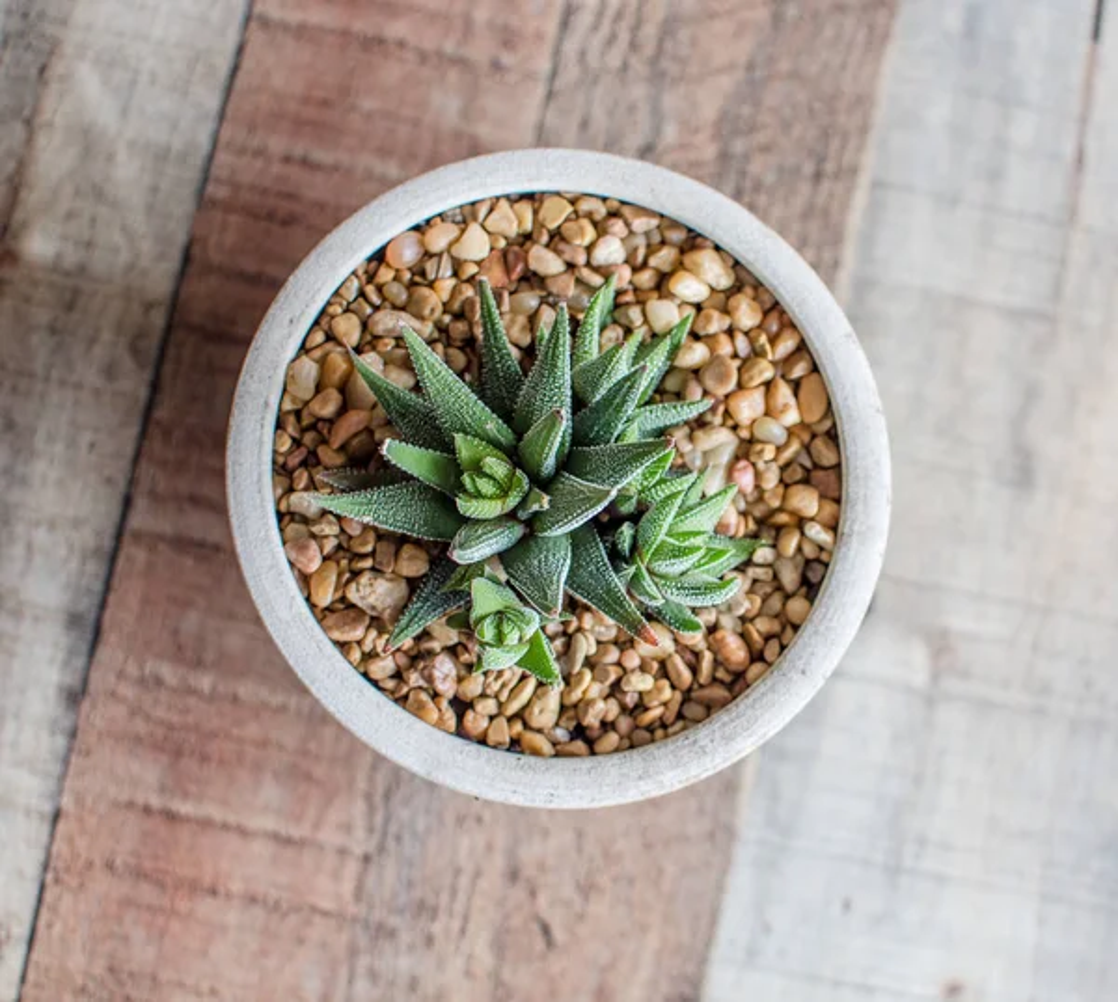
From one end to the other, the pointed green leaf located at [399, 509] is roughly 3.2 centimeters.
A gripper closing on the succulent plant located at [537, 485] needs an opening of about 8.5 centimeters.
Width-wise, the round planter located at [451, 747] comes in at 15.0 centimeters.
In camera coordinates, the round planter located at [451, 747] has a depth of 39.9 centimeters.
Measured across, the pointed green leaf located at [399, 509] comes to 1.0 centimeters.
